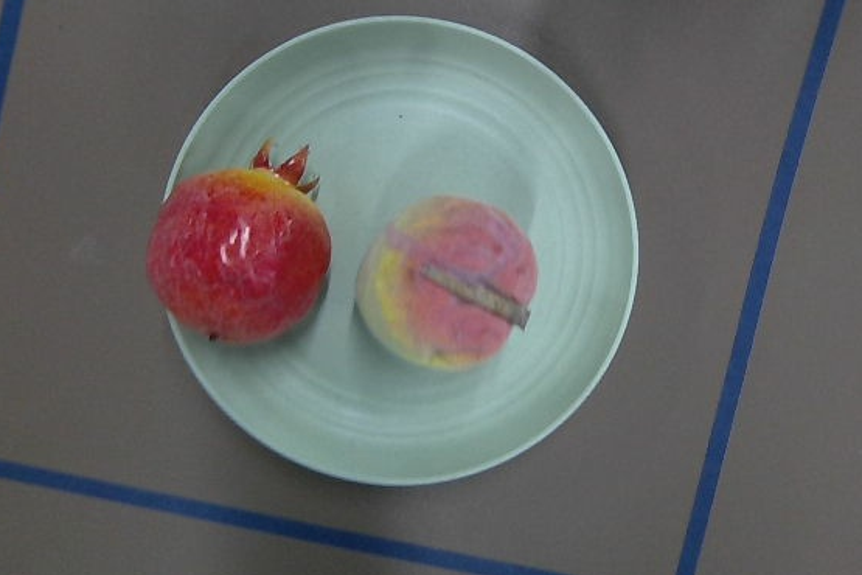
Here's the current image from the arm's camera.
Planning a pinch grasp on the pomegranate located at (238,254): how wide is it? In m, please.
0.076 m

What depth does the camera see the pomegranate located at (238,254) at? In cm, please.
29.6 cm

